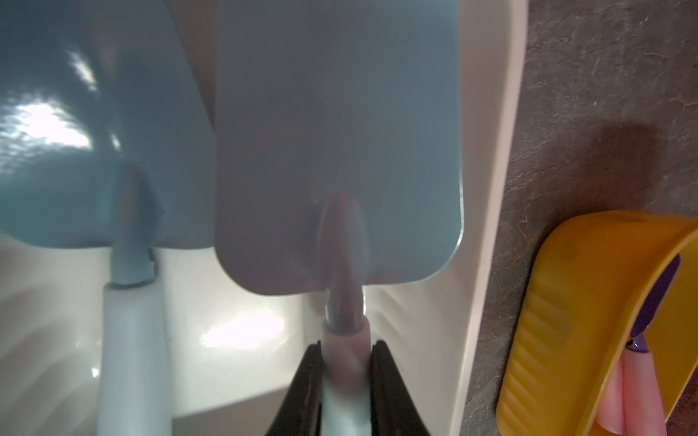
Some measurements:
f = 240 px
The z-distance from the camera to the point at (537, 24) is 144 millimeters.
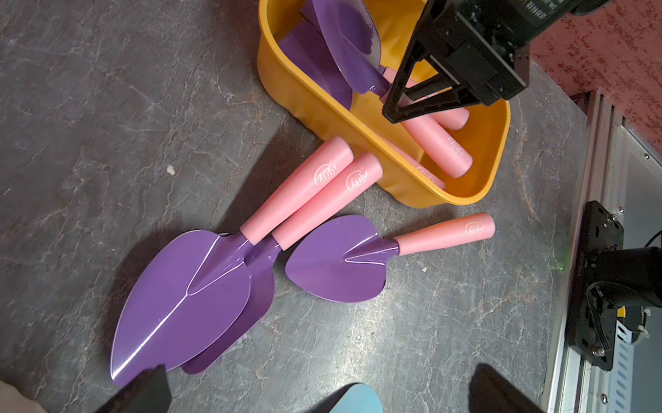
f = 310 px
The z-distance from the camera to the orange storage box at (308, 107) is 258 millimeters.
